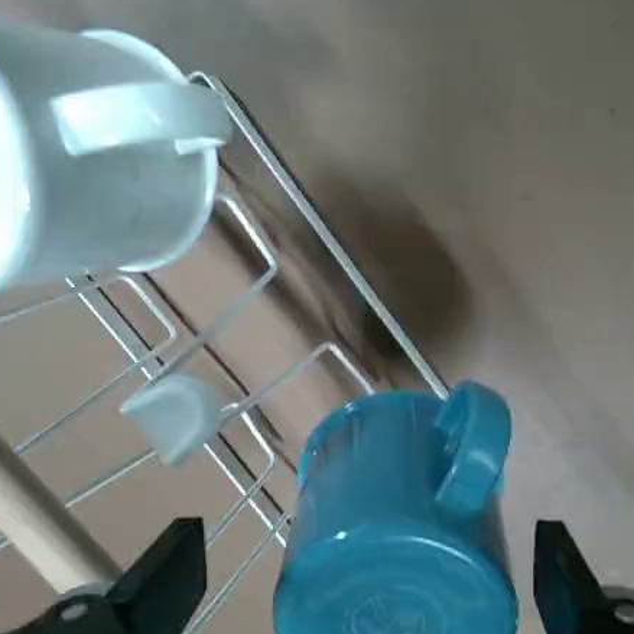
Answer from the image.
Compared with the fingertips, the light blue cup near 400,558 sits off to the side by 8 mm to the right.
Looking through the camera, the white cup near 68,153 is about 128 mm away.
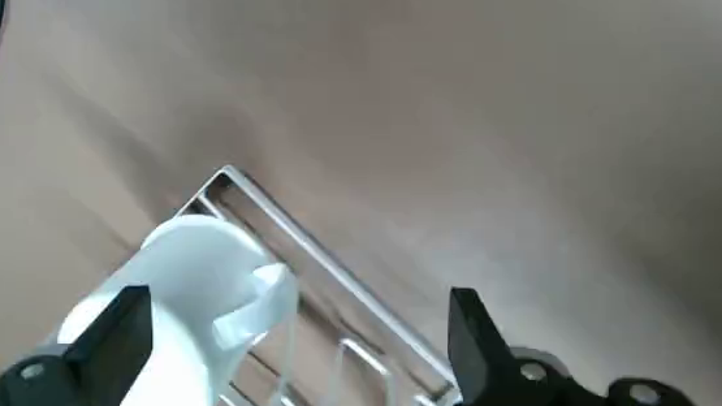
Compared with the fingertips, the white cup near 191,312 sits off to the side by 44 mm to the left.
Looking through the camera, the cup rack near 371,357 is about 355 mm away.
